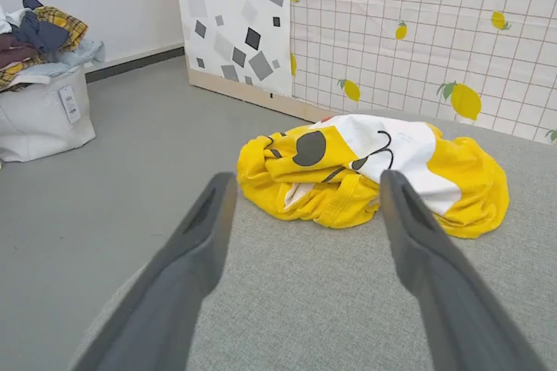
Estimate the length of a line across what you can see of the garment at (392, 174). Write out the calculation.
True size ≈ 25.7 cm
Edge pixels: (237, 163), (506, 183)
Apparent size = sqrt((506 - 237)^2 + (183 - 163)^2) = 270 px
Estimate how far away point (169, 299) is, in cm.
6.9
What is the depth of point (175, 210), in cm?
92.0
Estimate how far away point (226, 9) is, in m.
1.29
